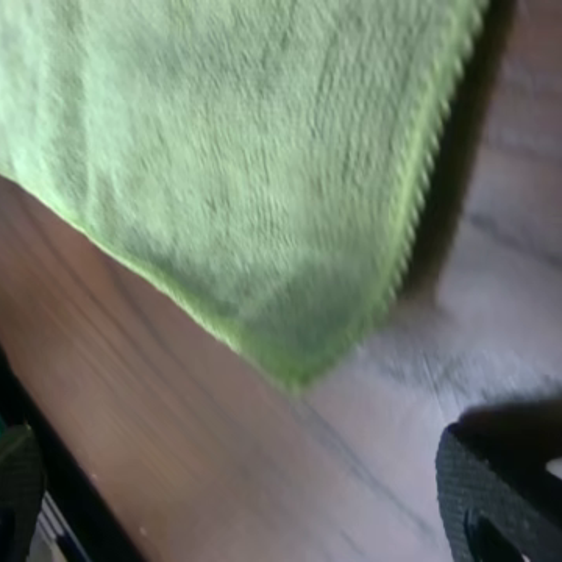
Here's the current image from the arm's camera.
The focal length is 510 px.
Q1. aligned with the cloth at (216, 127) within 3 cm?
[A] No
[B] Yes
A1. A

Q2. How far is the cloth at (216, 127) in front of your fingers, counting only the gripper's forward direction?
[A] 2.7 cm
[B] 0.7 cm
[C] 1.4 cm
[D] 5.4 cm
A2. D

